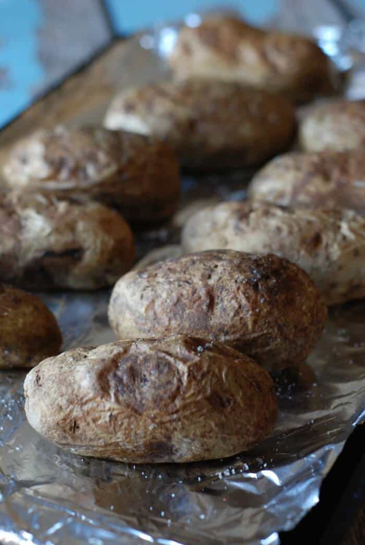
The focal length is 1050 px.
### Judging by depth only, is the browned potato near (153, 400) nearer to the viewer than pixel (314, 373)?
Yes

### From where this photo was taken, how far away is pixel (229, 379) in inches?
18.2 in

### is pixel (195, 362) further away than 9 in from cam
Yes

